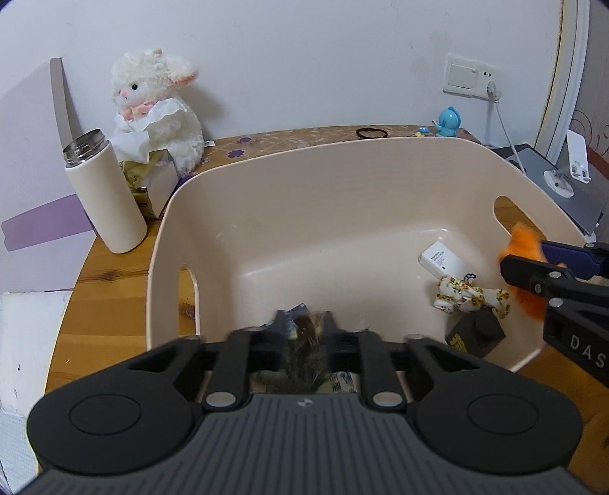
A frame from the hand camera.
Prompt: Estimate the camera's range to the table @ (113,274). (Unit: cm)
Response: 29.1 cm

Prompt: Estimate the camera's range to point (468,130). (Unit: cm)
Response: 57.3 cm

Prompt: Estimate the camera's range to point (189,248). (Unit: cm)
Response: 20.1 cm

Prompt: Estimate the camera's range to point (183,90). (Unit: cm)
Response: 43.8 cm

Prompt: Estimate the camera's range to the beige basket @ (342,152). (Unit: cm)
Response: 23.1 cm

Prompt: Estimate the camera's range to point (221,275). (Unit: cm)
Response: 25.4 cm

